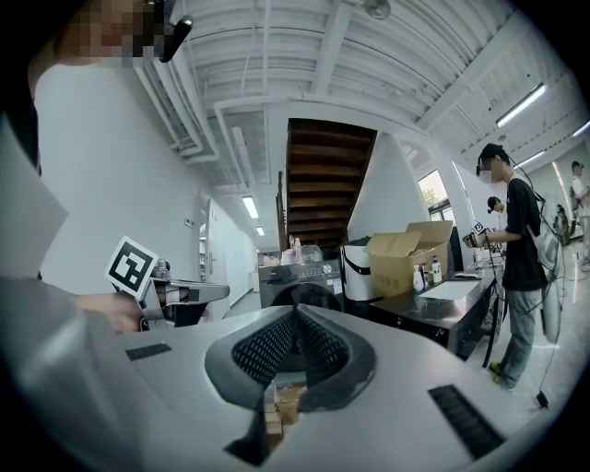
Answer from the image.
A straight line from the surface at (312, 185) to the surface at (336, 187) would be 40 centimetres long.
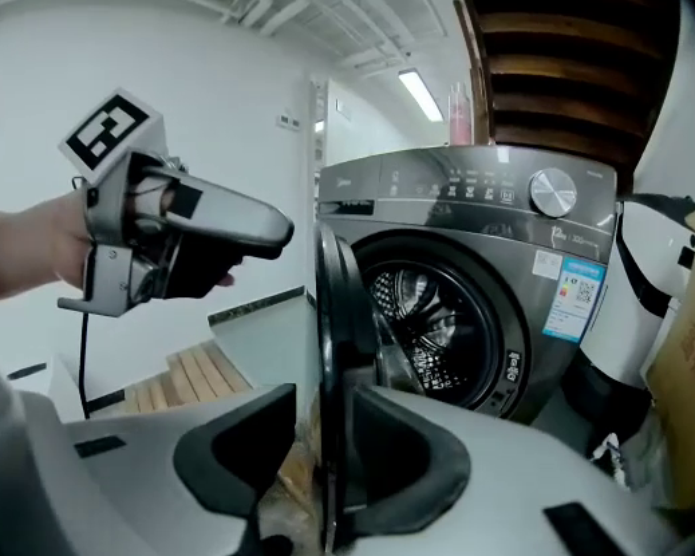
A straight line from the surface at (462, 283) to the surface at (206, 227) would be 34 centimetres long.
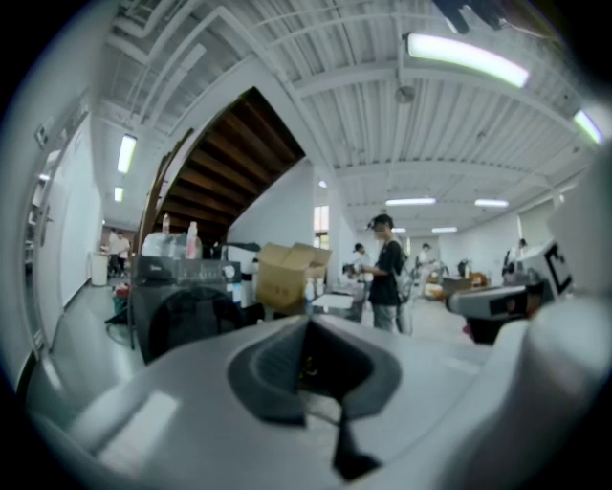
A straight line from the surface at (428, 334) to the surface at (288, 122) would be 343 centimetres long.
